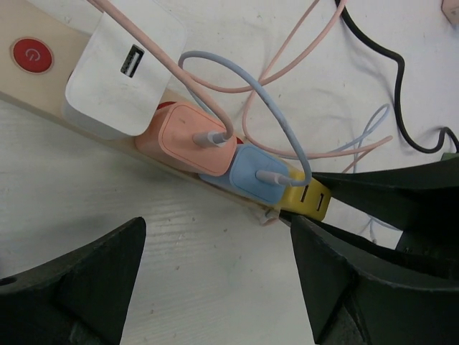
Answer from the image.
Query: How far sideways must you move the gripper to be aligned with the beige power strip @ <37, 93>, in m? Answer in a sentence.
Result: Centering the tool tip on the beige power strip @ <37, 93> calls for a sideways translation of 0.089 metres to the left.
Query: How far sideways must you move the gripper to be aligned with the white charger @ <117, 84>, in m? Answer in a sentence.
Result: Centering the tool tip on the white charger @ <117, 84> calls for a sideways translation of 0.036 metres to the left.
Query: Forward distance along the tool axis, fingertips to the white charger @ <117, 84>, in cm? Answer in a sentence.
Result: The forward offset of the white charger @ <117, 84> from the gripper's fingertips along the gripper's axis is 1.5 centimetres.
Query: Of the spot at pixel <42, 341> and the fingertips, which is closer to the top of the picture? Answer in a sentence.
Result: The fingertips are closer to the top edge than the spot at pixel <42, 341>.
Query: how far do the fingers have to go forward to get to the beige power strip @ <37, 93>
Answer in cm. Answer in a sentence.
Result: Projected onto the approach axis, the distance from the fingertips to the beige power strip @ <37, 93> comes to 4.2 centimetres.
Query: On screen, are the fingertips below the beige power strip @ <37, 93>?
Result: Yes.
